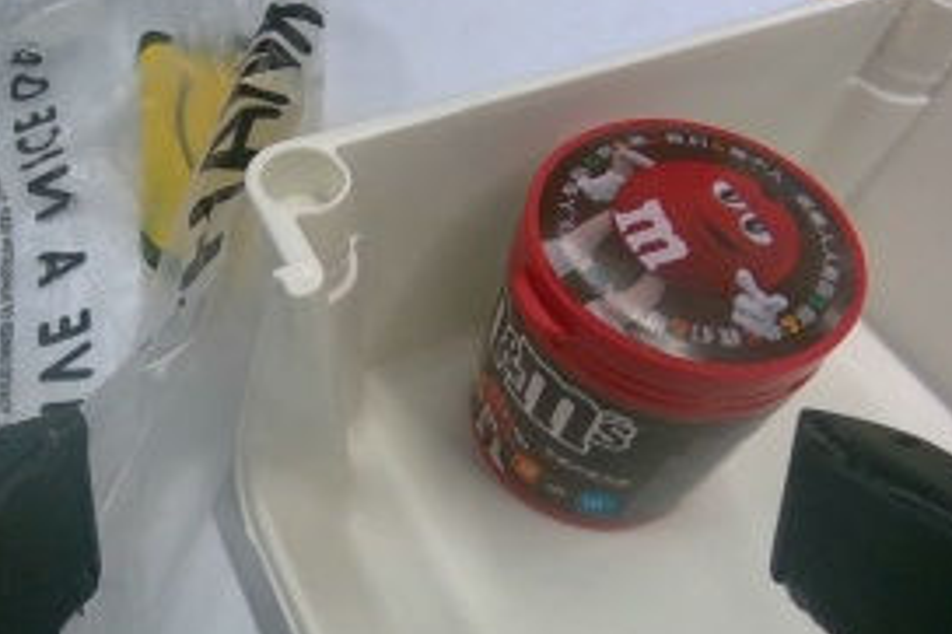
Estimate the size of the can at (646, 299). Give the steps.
True span ≈ 9.0 cm
Endpoints: (488, 458), (785, 161)
Span in pixels = √((785 − 488)² + (458 − 161)²) = 420 px
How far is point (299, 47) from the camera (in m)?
0.21
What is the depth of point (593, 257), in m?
0.14
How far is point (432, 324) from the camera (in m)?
0.20
